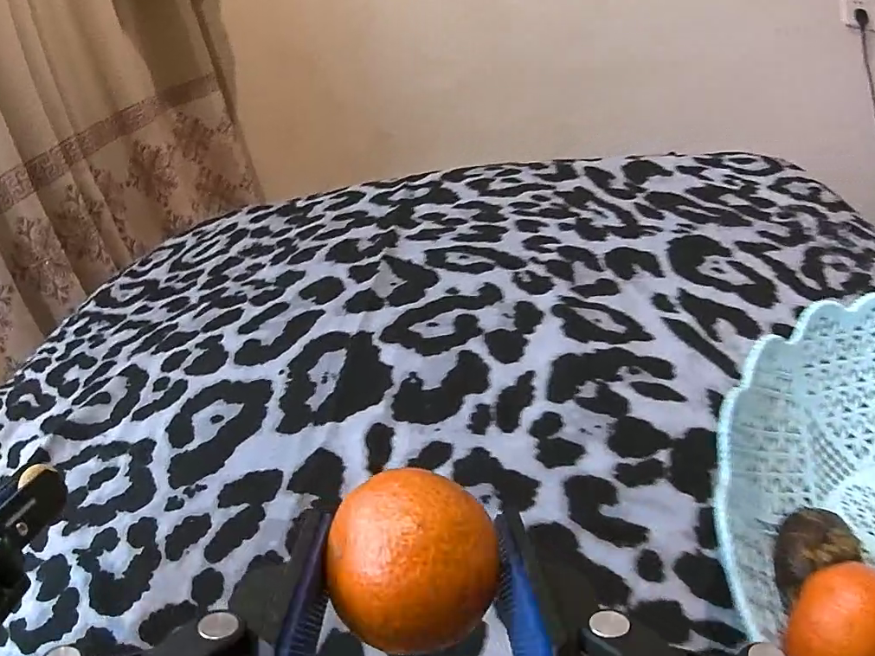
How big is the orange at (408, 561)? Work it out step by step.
Physical size ≈ 3.4 cm
Edges: (326, 561), (498, 561)
Apparent size = 498 − 326 = 172 px
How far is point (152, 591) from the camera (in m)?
0.225
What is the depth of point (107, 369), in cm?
36.9
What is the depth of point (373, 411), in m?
0.280
